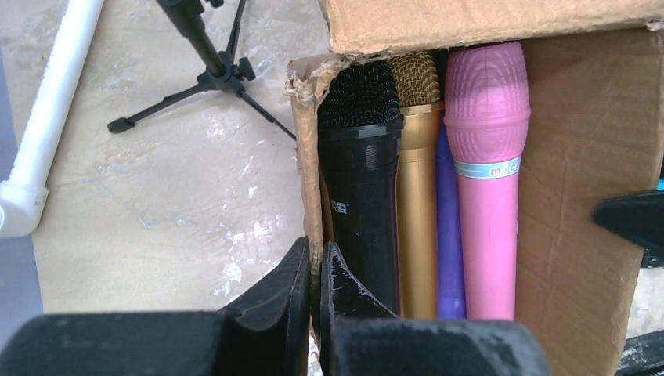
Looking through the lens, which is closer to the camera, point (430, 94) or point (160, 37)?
point (430, 94)

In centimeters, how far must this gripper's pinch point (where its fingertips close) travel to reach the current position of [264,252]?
20.7

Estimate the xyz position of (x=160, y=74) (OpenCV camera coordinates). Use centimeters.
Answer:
(-18.2, -11.8, 34.6)

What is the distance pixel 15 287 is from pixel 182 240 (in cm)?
16.1

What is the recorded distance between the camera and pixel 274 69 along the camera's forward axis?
13.98 inches

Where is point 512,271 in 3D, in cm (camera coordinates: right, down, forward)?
(10.6, 4.9, 20.2)

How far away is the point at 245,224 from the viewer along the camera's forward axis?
34.1 cm

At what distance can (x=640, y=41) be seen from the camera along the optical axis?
0.133 meters

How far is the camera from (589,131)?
162 mm

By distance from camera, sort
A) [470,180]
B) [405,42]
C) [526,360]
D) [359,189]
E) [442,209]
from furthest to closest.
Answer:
[442,209] → [470,180] → [359,189] → [405,42] → [526,360]

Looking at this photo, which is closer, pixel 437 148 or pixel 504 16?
pixel 504 16

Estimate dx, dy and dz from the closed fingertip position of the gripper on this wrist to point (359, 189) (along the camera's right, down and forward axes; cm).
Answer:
(1.9, -2.4, 2.2)

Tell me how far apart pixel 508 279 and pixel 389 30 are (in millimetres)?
165

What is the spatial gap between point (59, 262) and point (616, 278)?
43.7 cm

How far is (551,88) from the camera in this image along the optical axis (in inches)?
6.88

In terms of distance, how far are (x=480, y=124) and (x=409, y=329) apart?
0.164 m

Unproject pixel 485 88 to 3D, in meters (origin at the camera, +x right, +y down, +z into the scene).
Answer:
(0.075, -0.051, 0.169)

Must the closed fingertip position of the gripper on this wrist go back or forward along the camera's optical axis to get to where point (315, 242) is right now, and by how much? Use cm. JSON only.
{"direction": "back", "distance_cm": 2.9}

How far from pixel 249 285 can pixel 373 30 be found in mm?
291

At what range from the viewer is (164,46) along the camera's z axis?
349 millimetres

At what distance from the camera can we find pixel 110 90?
0.341 metres

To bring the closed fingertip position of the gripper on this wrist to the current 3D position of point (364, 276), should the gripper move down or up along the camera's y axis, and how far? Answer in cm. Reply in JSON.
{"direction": "down", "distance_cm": 2.4}

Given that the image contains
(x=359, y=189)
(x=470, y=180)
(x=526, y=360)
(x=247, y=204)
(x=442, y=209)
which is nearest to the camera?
(x=526, y=360)

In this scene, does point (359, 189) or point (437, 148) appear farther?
point (437, 148)

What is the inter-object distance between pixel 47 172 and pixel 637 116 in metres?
0.443

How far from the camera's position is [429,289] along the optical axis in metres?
0.218

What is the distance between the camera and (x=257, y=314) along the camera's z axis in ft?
0.228
